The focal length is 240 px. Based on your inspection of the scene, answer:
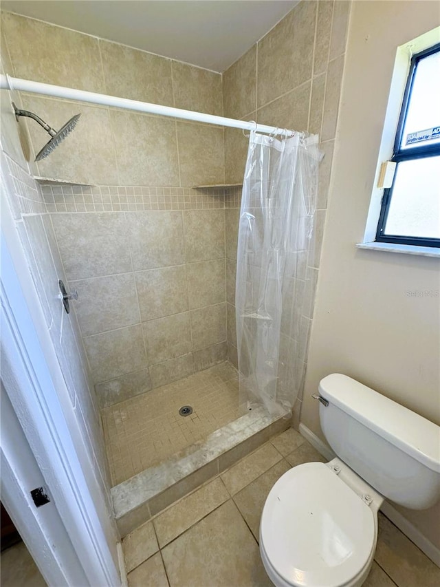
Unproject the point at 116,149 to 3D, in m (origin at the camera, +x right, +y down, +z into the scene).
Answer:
(-0.60, -0.84, 1.37)

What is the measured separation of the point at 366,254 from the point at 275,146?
2.03 feet

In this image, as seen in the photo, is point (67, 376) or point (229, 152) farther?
point (229, 152)

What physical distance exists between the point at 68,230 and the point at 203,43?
50.0 inches

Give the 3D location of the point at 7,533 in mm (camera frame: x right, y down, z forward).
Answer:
(-872, 986, 969)

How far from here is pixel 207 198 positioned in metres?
1.73

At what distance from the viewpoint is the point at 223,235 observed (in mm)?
1863

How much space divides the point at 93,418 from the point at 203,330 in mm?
1018

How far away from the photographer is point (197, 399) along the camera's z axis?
180 centimetres

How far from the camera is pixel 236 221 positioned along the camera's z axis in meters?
1.73

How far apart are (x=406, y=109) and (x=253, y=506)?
184 cm

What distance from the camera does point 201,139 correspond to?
5.26ft

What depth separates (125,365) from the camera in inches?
68.2

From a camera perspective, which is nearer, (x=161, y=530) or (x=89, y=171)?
(x=161, y=530)

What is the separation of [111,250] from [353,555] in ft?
5.68

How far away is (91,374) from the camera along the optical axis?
1.61 m

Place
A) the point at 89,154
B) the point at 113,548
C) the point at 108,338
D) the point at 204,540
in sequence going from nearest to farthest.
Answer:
the point at 113,548 < the point at 204,540 < the point at 89,154 < the point at 108,338

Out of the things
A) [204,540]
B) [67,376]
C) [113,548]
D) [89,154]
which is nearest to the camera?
[67,376]

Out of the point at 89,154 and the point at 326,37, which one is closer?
the point at 326,37

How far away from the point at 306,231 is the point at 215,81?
1.24m

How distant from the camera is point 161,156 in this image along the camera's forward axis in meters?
1.50

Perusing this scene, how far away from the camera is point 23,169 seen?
2.59 feet

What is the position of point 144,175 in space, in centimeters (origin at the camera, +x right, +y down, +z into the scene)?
(-47, -74, 148)
